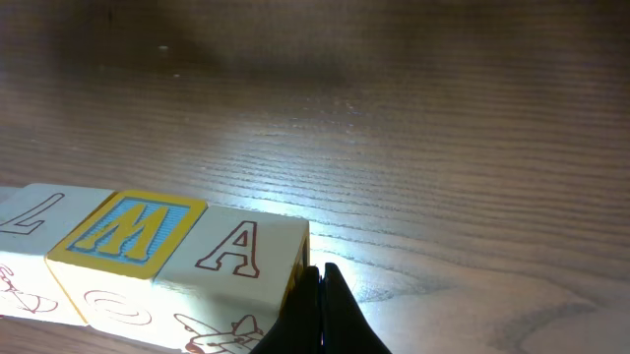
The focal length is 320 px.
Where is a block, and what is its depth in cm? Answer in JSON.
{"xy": [44, 209], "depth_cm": 10.4}
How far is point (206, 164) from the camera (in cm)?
20.3
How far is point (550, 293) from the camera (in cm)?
19.0
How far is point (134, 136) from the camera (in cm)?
20.6
